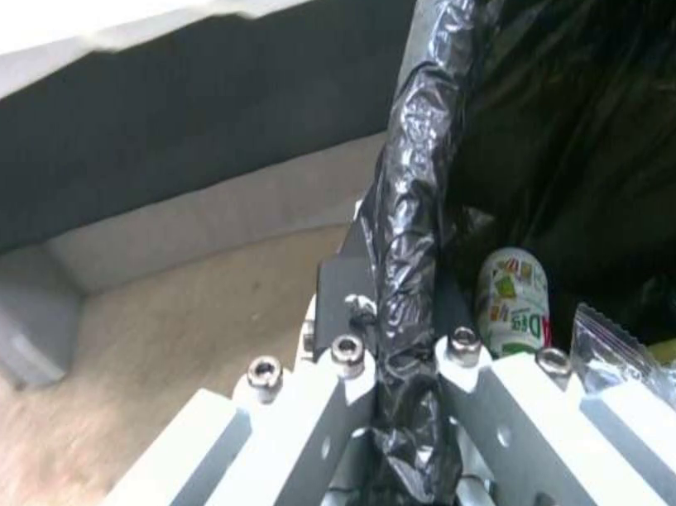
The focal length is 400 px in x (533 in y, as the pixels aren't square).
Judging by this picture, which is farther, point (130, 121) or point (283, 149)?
point (283, 149)

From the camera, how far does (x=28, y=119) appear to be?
0.782 ft

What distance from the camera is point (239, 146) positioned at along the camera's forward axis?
31.9 cm

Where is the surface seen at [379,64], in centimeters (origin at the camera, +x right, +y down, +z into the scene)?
(3.1, -10.8, 30.9)

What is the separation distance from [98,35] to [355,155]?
0.765 ft

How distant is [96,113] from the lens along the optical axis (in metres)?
0.252

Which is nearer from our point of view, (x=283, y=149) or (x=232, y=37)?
(x=232, y=37)

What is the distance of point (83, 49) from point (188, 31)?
0.057 m

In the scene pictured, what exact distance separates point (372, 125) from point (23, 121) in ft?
0.824

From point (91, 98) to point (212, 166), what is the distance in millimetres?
97

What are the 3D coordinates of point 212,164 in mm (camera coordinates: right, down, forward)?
(-102, -54, 322)

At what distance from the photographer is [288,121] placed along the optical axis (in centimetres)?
31.8

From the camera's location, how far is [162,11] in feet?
0.722

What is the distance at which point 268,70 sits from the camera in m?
0.280

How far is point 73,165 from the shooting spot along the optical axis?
27.6 cm

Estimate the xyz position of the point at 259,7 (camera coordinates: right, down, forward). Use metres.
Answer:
(-0.048, -0.113, 0.244)

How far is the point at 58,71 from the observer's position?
0.223 m

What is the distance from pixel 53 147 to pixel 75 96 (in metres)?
0.040

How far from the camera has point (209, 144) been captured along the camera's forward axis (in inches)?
12.09
